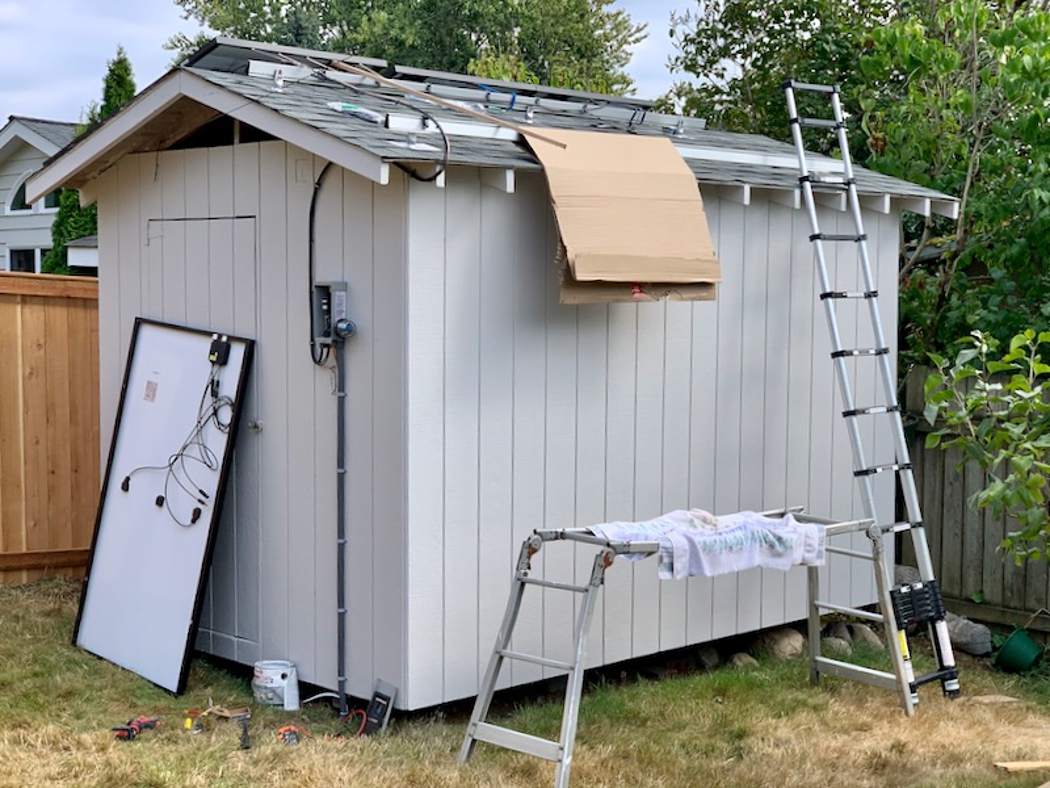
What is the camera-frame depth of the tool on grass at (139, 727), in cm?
523.4
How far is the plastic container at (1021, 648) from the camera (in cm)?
694.9
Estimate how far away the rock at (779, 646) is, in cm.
691.8
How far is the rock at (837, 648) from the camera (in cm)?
696.9
